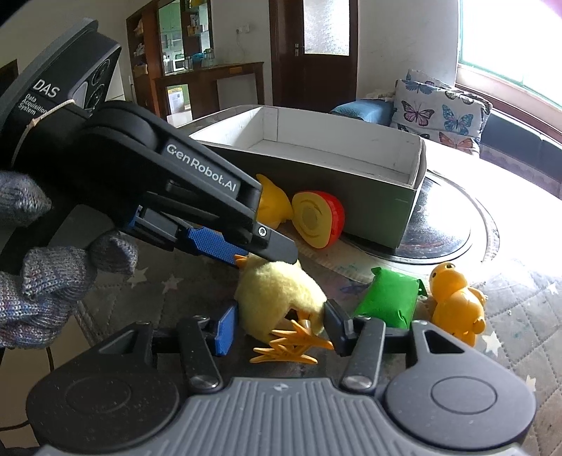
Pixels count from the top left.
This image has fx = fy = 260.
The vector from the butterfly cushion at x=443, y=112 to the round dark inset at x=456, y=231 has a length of 141.5 cm.
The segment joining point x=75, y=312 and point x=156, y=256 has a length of 10.7 cm.
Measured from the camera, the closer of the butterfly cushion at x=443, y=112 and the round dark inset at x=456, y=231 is the round dark inset.
